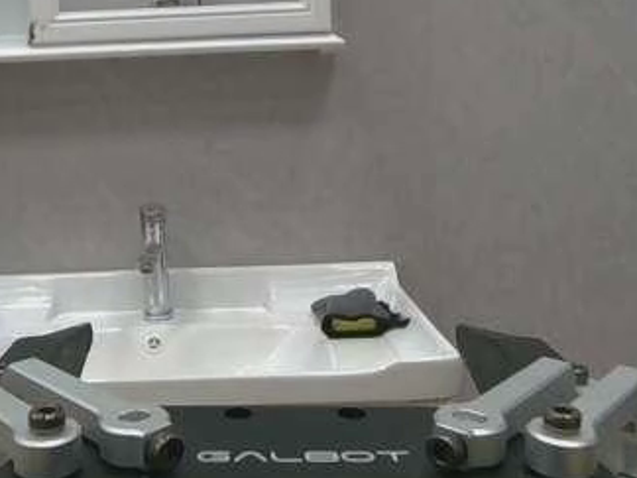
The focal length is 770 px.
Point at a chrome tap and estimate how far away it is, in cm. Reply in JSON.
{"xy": [154, 264], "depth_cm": 123.2}
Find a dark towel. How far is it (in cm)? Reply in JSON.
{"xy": [354, 313], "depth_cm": 109.0}
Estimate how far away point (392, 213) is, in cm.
128.3
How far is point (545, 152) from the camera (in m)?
1.264
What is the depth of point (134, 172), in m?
1.297
